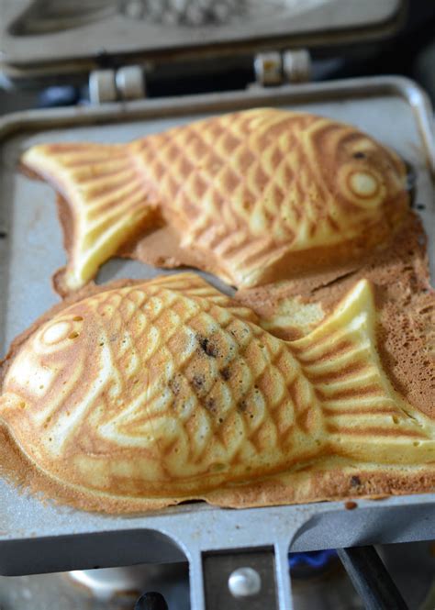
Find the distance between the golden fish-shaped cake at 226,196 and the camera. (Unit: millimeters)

approximately 378 mm

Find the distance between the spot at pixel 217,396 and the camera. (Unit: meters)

approximately 0.323 m

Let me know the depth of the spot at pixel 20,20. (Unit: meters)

approximately 0.444 m

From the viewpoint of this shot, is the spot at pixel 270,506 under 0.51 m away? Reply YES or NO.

YES

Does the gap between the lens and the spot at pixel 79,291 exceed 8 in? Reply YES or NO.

YES

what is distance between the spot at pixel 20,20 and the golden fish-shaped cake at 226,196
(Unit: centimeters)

approximately 13.6 cm

